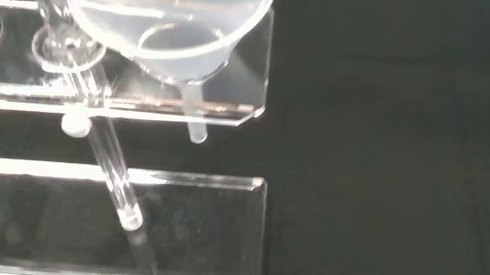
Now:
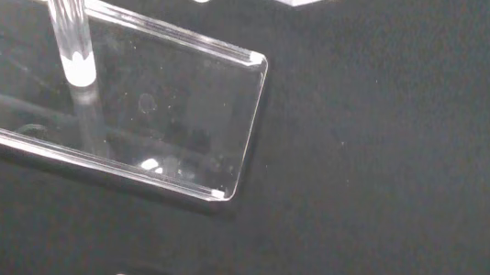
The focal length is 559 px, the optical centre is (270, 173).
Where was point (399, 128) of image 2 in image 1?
[379, 209]
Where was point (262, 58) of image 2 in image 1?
[262, 180]
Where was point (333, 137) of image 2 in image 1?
[328, 226]
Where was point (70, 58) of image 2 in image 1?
[122, 209]
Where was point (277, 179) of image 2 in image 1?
[290, 266]
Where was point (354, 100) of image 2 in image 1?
[338, 196]
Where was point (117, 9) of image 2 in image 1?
[152, 172]
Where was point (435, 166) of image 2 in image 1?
[415, 231]
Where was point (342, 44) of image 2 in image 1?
[320, 158]
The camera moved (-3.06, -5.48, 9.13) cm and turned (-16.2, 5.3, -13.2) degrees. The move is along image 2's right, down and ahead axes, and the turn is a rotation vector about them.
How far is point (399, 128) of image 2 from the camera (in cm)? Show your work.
Same point in image 1: (379, 209)
Lens distortion: small
With the camera's turn undone = (379, 209) rotated by (16.2, -5.3, 13.2) degrees = (335, 69)
Shift in x = 335 − 399 = -64 px
Pixels from centre = 335 − 270 = 65 px
Depth = (focal length × move right − pixels from centre × move ahead) ÷ shift = (559 × (-3.06) − 65 × 9.13) ÷ (-64) = (-1710.54 − 593.45) ÷ (-64) = -2303.99 ÷ (-64) = 36.0 cm
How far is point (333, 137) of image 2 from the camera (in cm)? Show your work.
Same point in image 1: (328, 226)
Lens distortion: small
With the camera's turn undone = (328, 226) rotated by (16.2, -5.3, 13.2) degrees = (281, 74)
Shift in y = 74 − 137 = -63 px
Pixels from centre = 74 − 173 = -99 px
Depth = (focal length × move down − pixels from centre × move ahead) ÷ shift = (559 × (-5.48) − (-99) × 9.13) ÷ (-63) = (-3063.32 − (-903.87)) ÷ (-63) = -2159.45 ÷ (-63) = 34.3 cm
